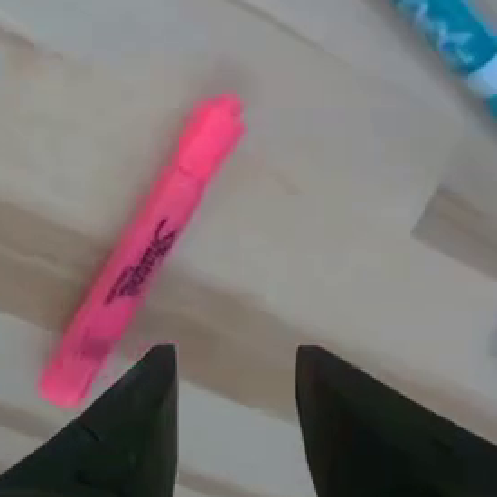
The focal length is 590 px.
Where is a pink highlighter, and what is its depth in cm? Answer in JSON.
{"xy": [212, 132], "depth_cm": 19.2}
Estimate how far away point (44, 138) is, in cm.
19.6
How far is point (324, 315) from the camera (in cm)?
22.9
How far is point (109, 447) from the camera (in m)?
0.067
